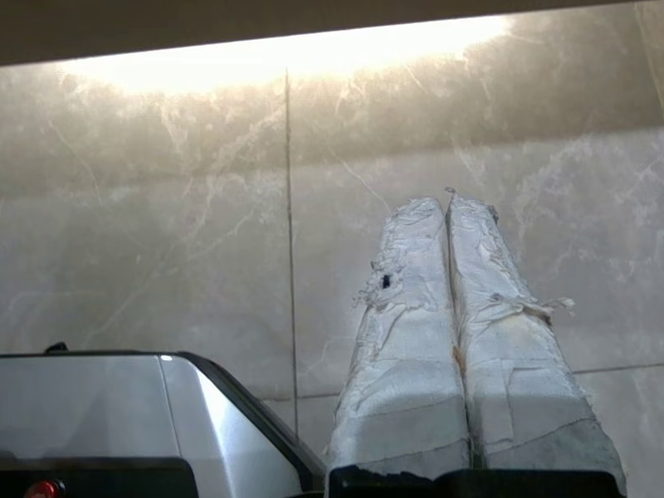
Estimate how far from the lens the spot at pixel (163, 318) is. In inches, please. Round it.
About 30 in from the camera.
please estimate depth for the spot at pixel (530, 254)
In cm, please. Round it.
Somewhere near 71 cm.
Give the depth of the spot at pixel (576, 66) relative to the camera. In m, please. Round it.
It's roughly 0.78 m from the lens.
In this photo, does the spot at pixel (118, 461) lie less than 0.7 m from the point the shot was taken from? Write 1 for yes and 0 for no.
1
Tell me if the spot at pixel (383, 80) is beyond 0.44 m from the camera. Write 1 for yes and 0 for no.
1
